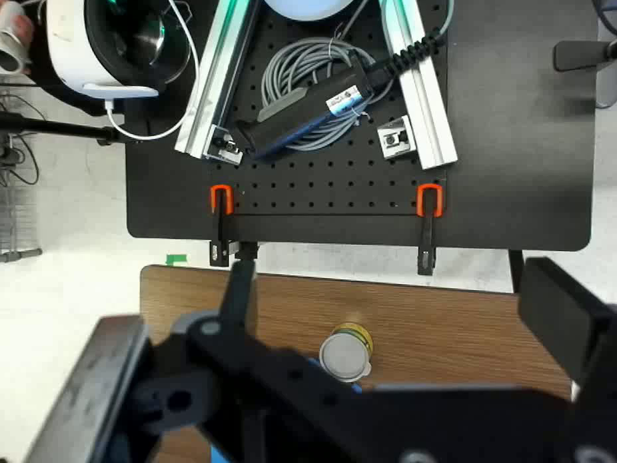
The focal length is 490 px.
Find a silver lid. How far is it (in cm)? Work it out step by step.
Location: (349, 354)
Opposite edges: (333, 335), (355, 380)
Size in pixels = sqrt((355 - 333)**2 + (380 - 335)**2) = 50 px
True size ~ 6.2 cm
Distance from the camera = focal length * true size / size in pixels = 490 * 6.2 / 50 = 60.8 cm
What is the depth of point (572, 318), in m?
0.127
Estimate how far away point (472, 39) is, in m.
0.574
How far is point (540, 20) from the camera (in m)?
0.554
